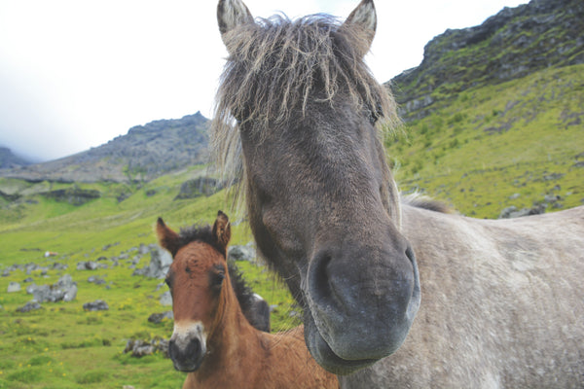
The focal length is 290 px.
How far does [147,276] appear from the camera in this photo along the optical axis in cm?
2986

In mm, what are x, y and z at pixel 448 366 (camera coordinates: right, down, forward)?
(1092, 1201, 2049)

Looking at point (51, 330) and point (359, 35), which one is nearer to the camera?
point (359, 35)

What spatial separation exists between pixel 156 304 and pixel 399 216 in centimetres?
2169

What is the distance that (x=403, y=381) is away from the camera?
2.03 meters

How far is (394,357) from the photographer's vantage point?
2074 millimetres

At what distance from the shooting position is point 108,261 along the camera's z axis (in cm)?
4319

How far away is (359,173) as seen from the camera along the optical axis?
176 cm

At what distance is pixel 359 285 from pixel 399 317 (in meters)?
0.24

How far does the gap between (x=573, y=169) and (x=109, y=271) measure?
49970 millimetres

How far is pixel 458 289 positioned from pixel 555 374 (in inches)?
40.9

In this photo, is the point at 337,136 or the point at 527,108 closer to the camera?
the point at 337,136

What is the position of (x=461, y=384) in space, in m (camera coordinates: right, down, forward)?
(1.17, 1.32, 2.03)

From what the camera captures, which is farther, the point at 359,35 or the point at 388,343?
the point at 359,35

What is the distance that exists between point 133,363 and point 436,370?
1196 centimetres

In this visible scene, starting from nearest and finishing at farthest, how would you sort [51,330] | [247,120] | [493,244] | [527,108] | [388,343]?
[388,343] → [247,120] → [493,244] → [51,330] → [527,108]

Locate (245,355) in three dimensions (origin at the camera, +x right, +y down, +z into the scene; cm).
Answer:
(-68, 237, 432)

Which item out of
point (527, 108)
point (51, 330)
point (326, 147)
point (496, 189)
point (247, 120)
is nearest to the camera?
point (326, 147)

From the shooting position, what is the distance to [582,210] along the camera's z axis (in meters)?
3.76

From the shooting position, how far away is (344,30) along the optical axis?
96.1 inches

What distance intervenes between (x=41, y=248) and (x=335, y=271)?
327ft

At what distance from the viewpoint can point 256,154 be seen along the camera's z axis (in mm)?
2217

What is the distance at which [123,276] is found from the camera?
30953 millimetres
